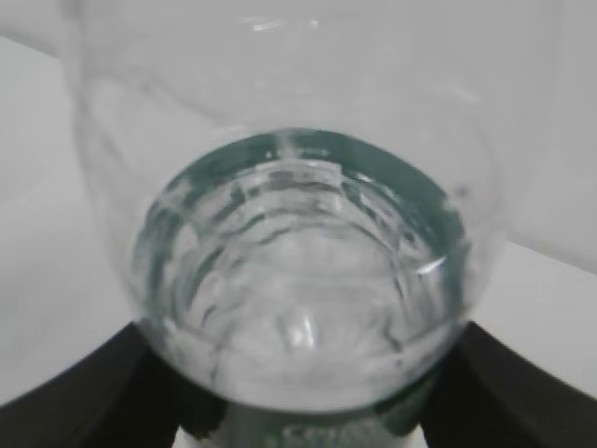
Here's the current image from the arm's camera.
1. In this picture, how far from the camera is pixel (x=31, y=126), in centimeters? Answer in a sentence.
Pixel (x=31, y=126) is at a depth of 43.0 cm.
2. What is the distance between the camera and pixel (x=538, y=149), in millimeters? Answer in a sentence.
Pixel (x=538, y=149) has a depth from the camera of 378 mm.
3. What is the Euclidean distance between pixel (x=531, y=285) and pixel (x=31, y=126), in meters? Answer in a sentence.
distance from pixel (x=531, y=285) to pixel (x=31, y=126) is roughly 0.461 m
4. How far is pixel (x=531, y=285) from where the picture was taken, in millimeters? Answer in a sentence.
From the lens, pixel (x=531, y=285) is about 371 mm away.
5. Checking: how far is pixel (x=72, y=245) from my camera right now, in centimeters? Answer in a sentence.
The range from the camera to pixel (x=72, y=245) is 32.4 cm.
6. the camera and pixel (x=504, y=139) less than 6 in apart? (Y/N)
N
